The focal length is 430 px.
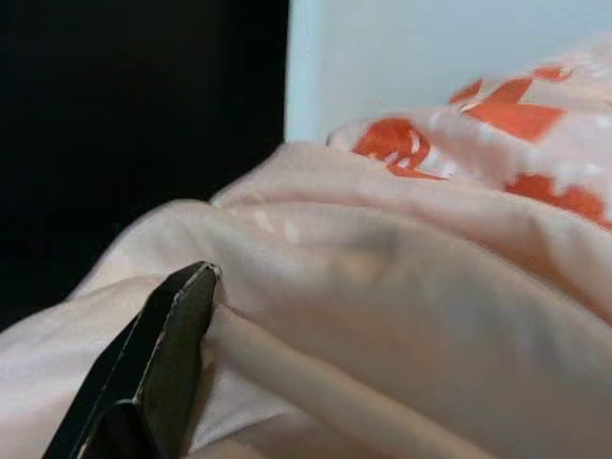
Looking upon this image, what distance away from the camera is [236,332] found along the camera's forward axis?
3.81 inches

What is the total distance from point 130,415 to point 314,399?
3.3 centimetres

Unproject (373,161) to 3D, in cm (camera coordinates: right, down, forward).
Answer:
(2.1, -2.2, 13.7)

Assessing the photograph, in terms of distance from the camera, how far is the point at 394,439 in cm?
7.2

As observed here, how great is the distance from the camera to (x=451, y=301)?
79 mm

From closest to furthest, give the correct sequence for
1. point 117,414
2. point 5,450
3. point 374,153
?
point 117,414 → point 5,450 → point 374,153

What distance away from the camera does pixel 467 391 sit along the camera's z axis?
7.4 centimetres

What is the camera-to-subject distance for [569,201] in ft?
0.338

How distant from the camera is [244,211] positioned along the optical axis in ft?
0.404

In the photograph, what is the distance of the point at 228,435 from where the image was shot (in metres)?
0.088

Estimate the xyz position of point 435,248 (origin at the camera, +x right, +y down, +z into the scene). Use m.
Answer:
(0.025, 0.004, 0.084)

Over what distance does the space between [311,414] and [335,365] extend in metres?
0.011

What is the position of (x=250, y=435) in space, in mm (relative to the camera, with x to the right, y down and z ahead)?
(-11, 41, 87)

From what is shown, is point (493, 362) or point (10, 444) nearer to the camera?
point (493, 362)

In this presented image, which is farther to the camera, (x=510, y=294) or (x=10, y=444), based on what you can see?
(x=10, y=444)

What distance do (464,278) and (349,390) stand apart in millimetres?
30

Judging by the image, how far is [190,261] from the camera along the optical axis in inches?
4.59

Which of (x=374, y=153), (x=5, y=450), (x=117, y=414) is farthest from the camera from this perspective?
(x=374, y=153)

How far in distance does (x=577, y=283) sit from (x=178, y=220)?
0.096 meters

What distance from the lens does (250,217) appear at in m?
0.120

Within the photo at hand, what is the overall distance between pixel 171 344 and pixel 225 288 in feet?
0.091

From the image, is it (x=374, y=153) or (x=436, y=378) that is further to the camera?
(x=374, y=153)

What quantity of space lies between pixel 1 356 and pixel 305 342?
7.4cm
